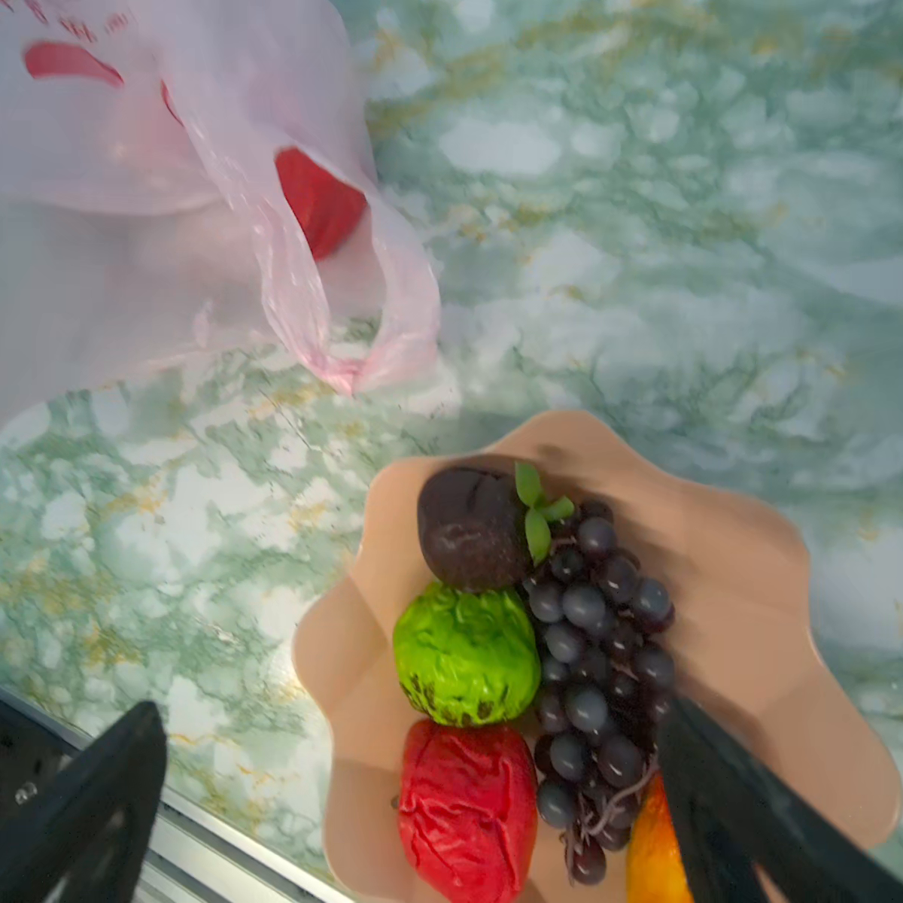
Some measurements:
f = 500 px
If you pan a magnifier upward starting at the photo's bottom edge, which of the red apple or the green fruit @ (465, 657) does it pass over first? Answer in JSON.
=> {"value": "the red apple"}
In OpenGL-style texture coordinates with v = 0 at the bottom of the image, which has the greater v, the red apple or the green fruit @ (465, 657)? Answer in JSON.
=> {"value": "the green fruit"}
